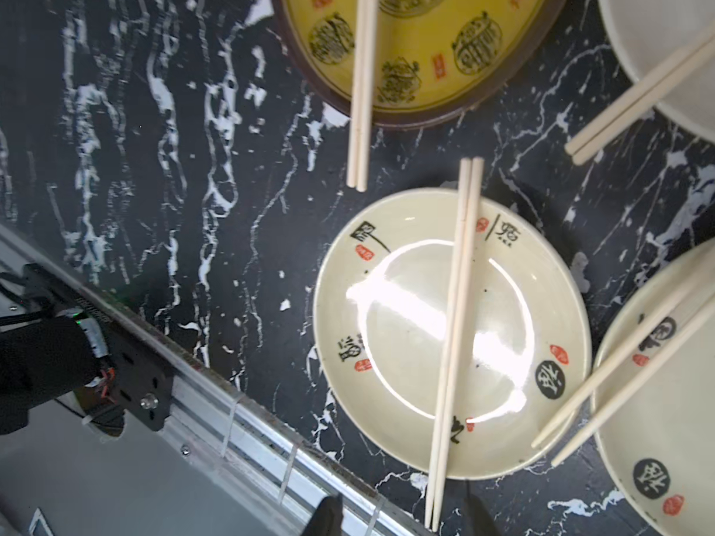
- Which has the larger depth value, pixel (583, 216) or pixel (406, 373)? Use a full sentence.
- Checking pixel (583, 216) against pixel (406, 373), the farther from the camera turns out to be pixel (406, 373).
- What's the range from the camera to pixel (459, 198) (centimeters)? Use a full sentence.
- Pixel (459, 198) lies at roughly 17.7 centimetres from the camera.
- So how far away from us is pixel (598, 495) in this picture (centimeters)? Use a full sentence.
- The distance from the camera to pixel (598, 495) is 18.9 centimetres.
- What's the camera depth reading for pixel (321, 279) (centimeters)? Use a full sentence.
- From where the picture was taken, pixel (321, 279) is about 23.2 centimetres away.
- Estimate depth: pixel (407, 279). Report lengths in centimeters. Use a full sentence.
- As far as I can tell, pixel (407, 279) is 21.9 centimetres from the camera.
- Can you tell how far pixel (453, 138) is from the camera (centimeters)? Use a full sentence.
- Relative to the camera, pixel (453, 138) sits at a depth of 19.5 centimetres.
